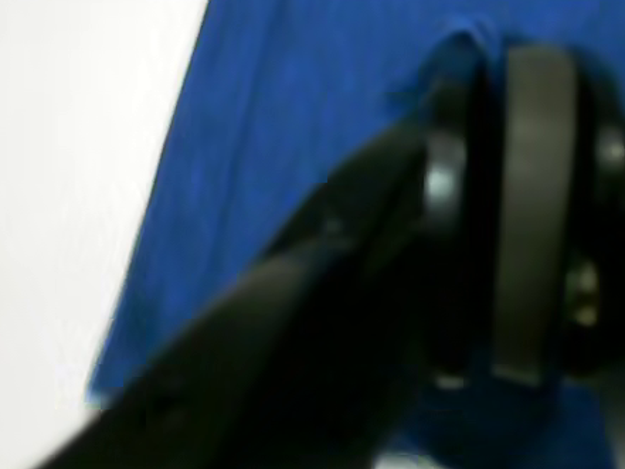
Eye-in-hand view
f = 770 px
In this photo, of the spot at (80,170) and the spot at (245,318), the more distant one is the spot at (80,170).
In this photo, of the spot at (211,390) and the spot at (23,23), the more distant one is the spot at (23,23).
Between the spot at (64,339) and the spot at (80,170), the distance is 4 centimetres.
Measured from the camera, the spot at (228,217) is 20 centimetres away.
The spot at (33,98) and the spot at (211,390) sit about 17 centimetres from each other.
